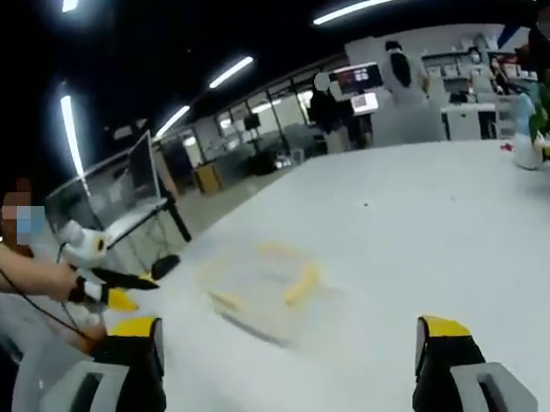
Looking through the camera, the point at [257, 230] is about 588 mm away.
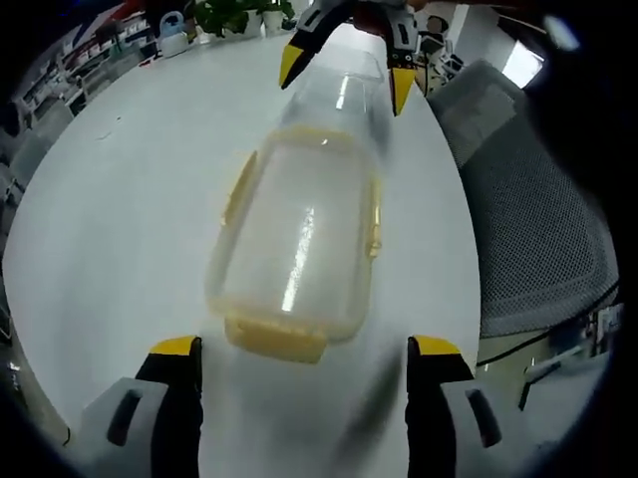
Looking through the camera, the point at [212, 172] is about 174 mm away.
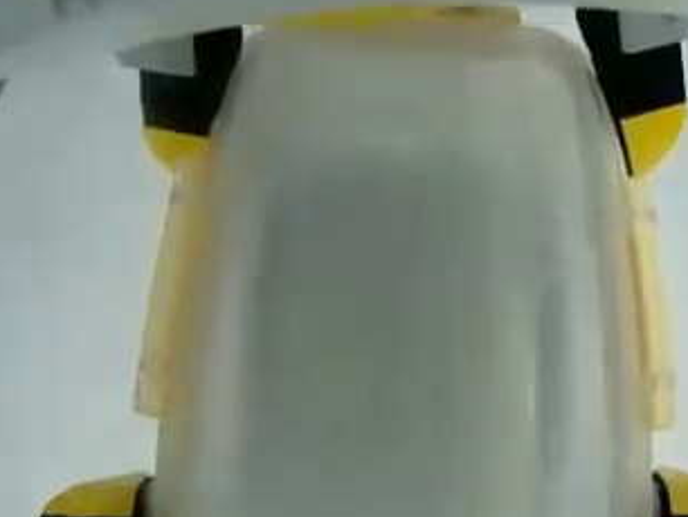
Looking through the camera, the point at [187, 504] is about 84 mm away.
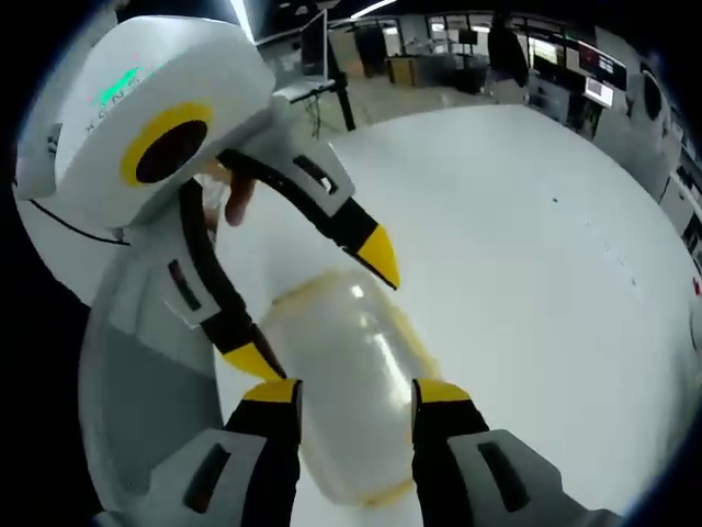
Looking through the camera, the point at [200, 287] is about 91 mm away.
